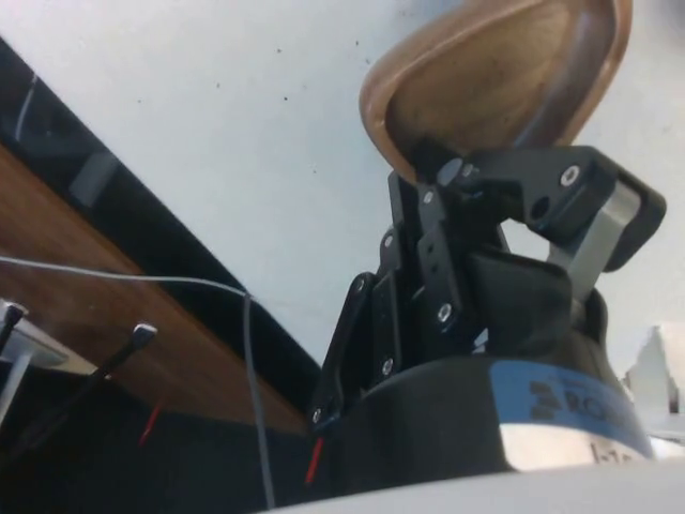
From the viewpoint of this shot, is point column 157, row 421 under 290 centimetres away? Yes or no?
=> Yes
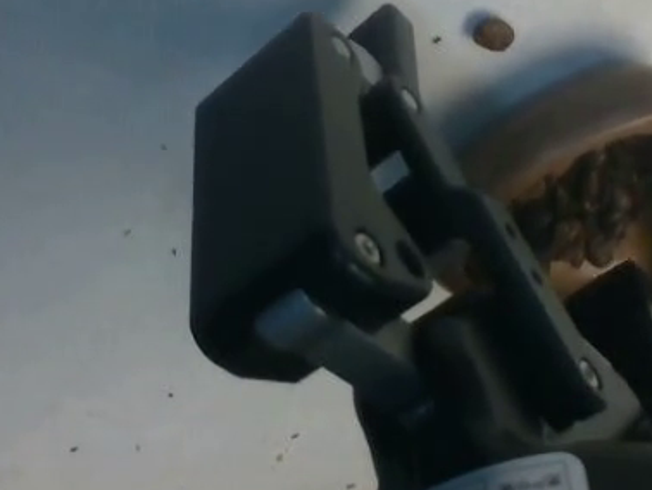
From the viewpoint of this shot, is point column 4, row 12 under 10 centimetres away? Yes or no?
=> No
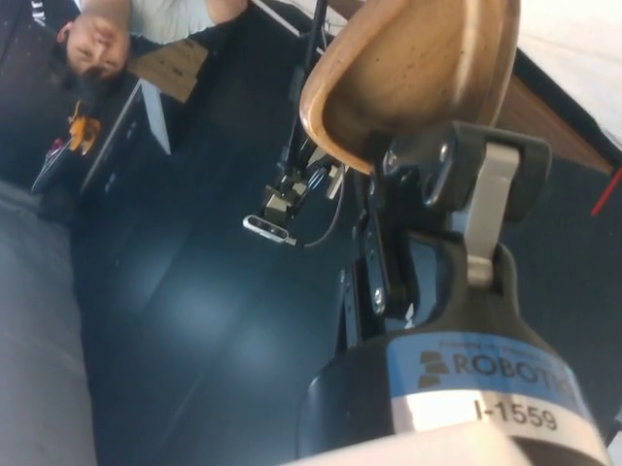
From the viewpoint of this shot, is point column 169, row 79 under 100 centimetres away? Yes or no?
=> No
